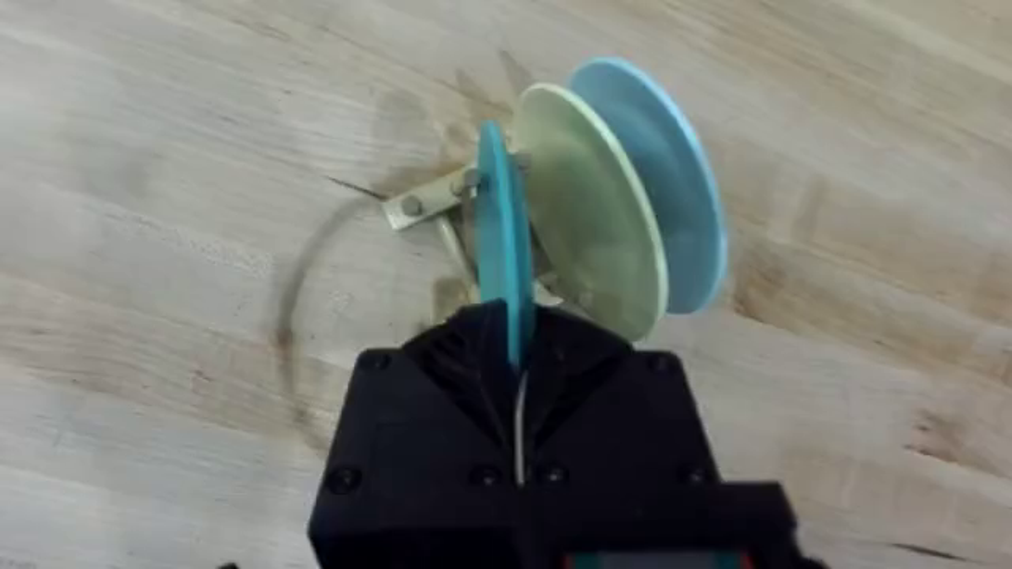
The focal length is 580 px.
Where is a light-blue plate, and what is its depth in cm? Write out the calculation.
Location: (620, 92)
Opposite edges: (610, 59), (714, 295)
Size in the image = sqrt((714 - 610)**2 + (295 - 59)**2) = 258 px
Actual size ~ 9.7 cm
Depth = focal length * actual size / size in the image = 580 * 9.7 / 258 = 21.8 cm
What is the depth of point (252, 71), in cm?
28.3
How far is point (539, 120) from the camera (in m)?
0.238
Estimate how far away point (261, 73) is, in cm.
28.4
